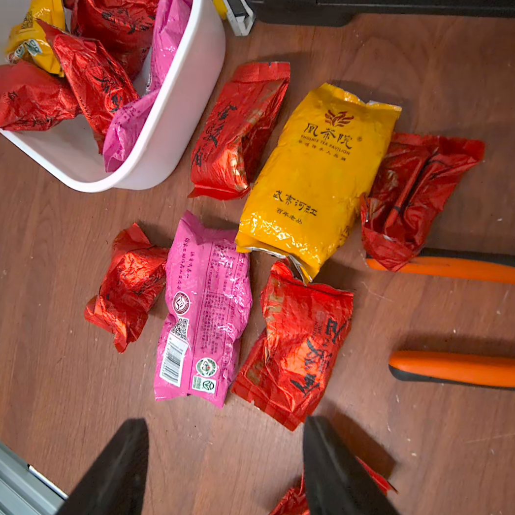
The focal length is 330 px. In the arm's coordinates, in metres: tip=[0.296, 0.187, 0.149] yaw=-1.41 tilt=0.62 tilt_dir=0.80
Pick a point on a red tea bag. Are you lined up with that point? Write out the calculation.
Red tea bag: pixel (284, 375)
Going straight down, the gripper lands at: (302, 347)
Error right in the image ≈ -0.012 m
Error up in the image ≈ -0.018 m
Image right, in the arm's axes = (cos(yaw), sin(yaw)) = (cos(-1.41), sin(-1.41)) = (0.160, -0.987)
Image up, in the arm's axes = (-sin(yaw), cos(yaw)) = (0.987, 0.160)
Move = error right × image right + error up × image up = -0.012 × (0.160, -0.987) + (-0.018) × (0.987, 0.160) = (-0.020, 0.009) m
Target = tip + move = (0.296, 0.187) + (-0.020, 0.009) = (0.276, 0.196) m
Length of the move = √((-0.020)² + 0.009²) = 0.022 m
Lined up (within 0.02 m)? 0.022 ≥ 0.02, so no
